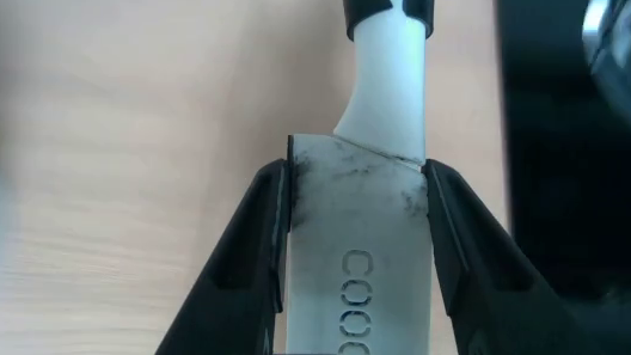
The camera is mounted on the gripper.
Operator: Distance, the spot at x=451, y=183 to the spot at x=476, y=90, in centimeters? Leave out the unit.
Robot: 21.7
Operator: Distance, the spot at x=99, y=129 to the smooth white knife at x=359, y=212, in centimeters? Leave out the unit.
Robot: 24.1
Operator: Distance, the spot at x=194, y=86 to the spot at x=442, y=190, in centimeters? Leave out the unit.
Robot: 24.2
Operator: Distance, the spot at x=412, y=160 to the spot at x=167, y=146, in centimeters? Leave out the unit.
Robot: 20.7
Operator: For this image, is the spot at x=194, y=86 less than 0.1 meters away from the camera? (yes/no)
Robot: No
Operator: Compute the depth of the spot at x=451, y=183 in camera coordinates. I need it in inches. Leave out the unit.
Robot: 4.5
